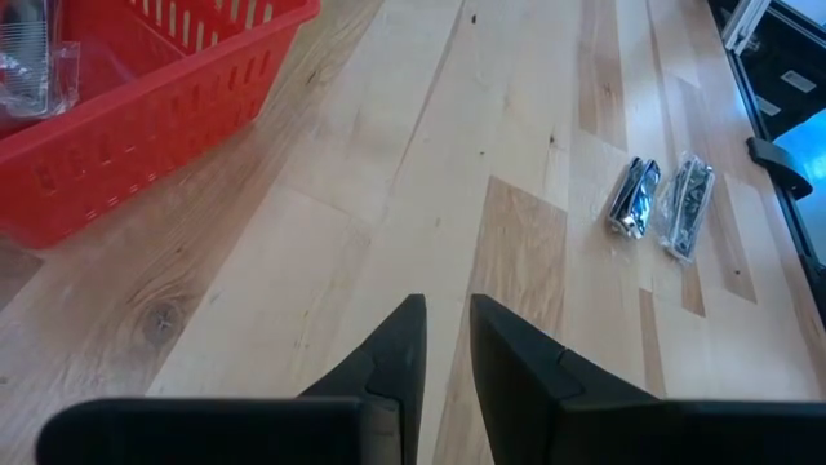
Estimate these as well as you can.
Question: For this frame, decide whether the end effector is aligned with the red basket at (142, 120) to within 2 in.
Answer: No.

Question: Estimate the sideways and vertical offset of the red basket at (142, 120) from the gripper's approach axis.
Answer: 7.9 cm to the left, 4.7 cm up.

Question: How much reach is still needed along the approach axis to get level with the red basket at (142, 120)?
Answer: 1.2 cm.

